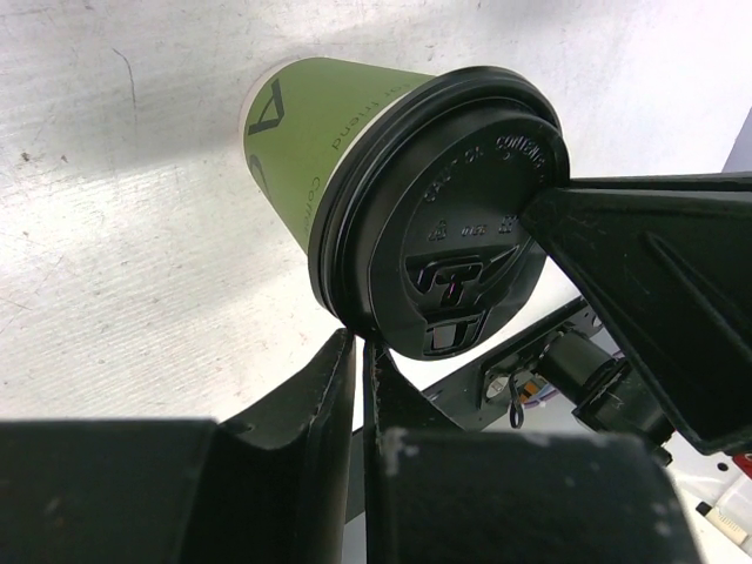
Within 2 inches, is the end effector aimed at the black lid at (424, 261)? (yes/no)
Yes
